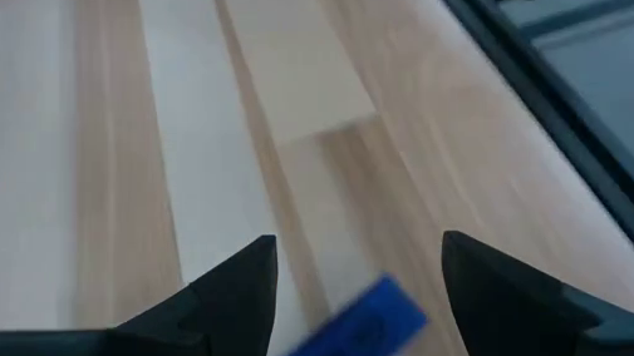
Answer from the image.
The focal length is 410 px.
The z-distance from the camera to the small blue eraser located at <347, 350> is 0.12 metres.
In the gripper frame, the vertical correction needed to align with the small blue eraser located at <347, 350> is 0.03 metres down.
